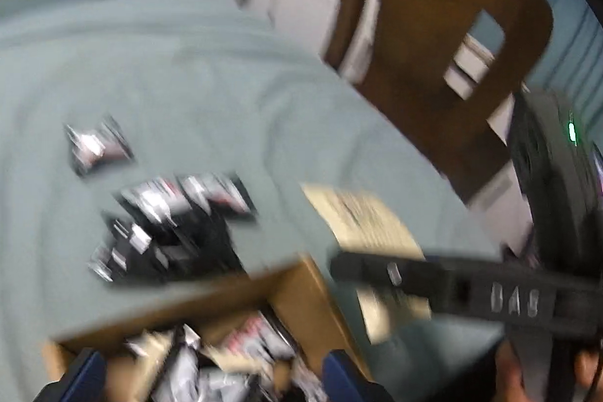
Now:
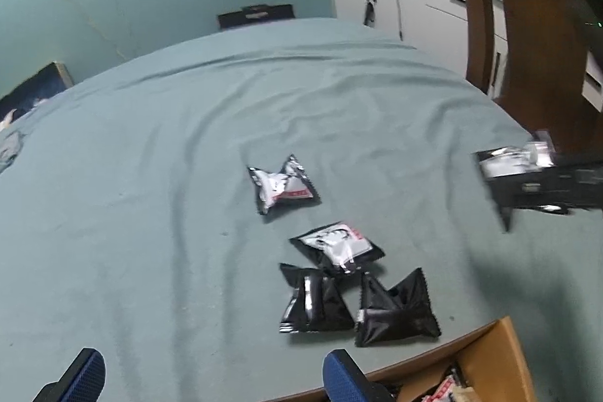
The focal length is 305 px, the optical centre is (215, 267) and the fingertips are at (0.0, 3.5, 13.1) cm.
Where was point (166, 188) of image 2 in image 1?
out of view
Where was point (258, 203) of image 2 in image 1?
[76, 165]
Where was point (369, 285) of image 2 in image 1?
[171, 232]
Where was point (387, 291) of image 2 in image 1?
[190, 238]
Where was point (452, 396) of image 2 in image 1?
[258, 328]
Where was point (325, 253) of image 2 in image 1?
[141, 208]
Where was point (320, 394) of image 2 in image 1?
[116, 328]
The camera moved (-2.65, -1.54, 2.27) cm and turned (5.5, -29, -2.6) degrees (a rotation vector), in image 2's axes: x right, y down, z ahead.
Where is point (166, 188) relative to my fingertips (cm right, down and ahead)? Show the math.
Match in image 1: out of view, so can't triangulate
Depth by eye: about 34.6 cm
Right of the camera: about -5.7 cm
Down from the camera: about -9.3 cm
From the fingertips = (right, down, depth) - fingertips = (-5.7, -9.3, 34.6) - (0.0, 3.5, 13.1) = (-5.7, -12.8, 21.5) cm
Between the fingers? no
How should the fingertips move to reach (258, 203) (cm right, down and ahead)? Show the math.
Match in image 1: (76, 165)
Lens distortion: too large to triangulate
Depth by eye: about 28.3 cm
Right of the camera = (x - centre x) * depth / focal length = (258 - 215) * 28.3 / 305 = 4.0 cm
Down from the camera = (y - centre y) * depth / focal length = (203 - 267) * 28.3 / 305 = -5.9 cm
From the fingertips = (right, down, depth) - fingertips = (4.0, -5.9, 28.3) - (0.0, 3.5, 13.1) = (4.0, -9.4, 15.2) cm
Between the fingers? no
